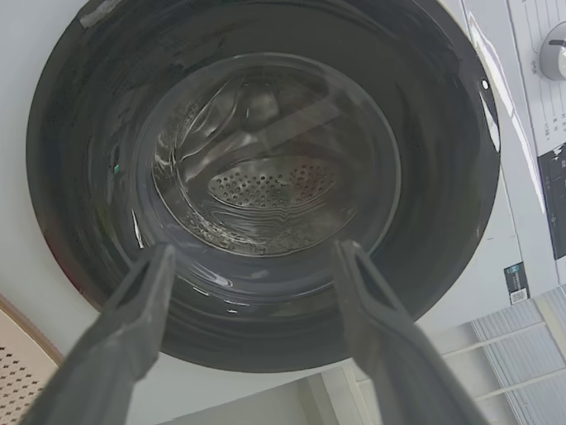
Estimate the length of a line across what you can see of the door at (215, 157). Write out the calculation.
Physical span ≈ 47.8 cm
Endpoints: (26, 157), (498, 157)
Span in the image = 498 - 26 = 472 px
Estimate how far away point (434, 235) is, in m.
0.454
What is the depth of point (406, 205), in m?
0.456
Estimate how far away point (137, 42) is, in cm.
36.8
